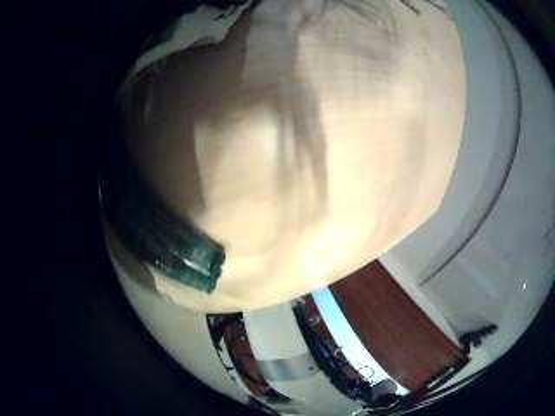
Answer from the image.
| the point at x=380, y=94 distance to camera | 6.1 cm |
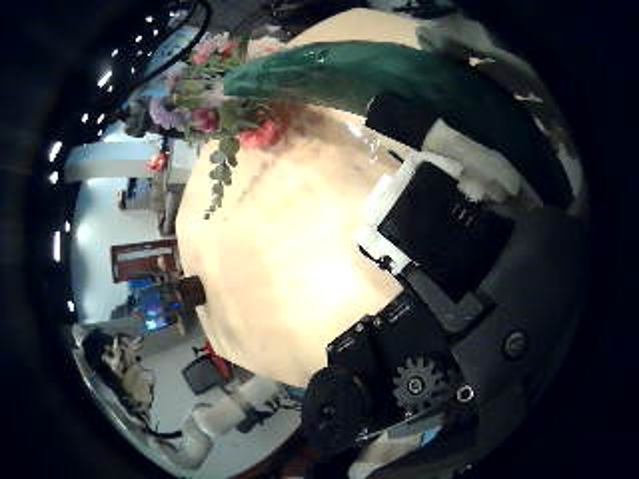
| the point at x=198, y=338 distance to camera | 174.1 cm |
